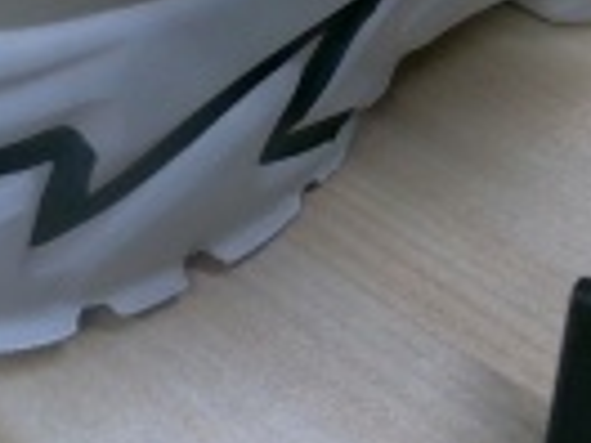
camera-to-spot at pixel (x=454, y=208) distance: 4.9 inches
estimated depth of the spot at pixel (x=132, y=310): 4.1 inches
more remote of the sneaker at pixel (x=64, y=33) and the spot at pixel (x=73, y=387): the spot at pixel (x=73, y=387)
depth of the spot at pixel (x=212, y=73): 3.6 inches
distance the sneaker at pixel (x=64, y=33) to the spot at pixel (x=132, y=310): 1.4 inches
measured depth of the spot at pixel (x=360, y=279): 4.6 inches
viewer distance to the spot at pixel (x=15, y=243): 3.5 inches
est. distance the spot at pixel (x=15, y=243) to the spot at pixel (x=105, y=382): 0.9 inches
